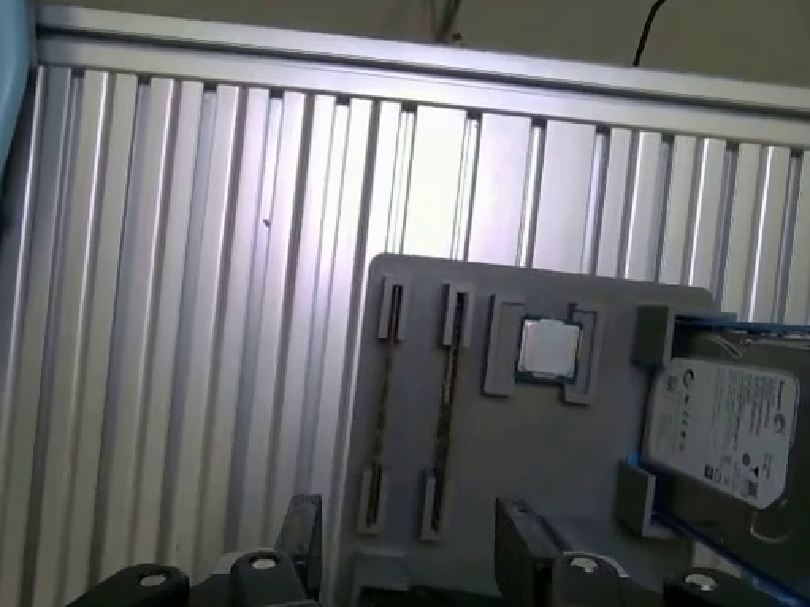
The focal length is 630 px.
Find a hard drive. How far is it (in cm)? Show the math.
Position in the image: (752, 447)
Edge pixels: (756, 325), (756, 574)
Apparent size = 574 − 325 = 249 px
Physical size ≈ 10.8 cm
Depth = focal length × physical size / apparent size = 630 × 10.8 / 249 = 27.3 cm
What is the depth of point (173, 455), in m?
0.374
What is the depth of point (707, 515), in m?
0.298
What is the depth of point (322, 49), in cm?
37.1
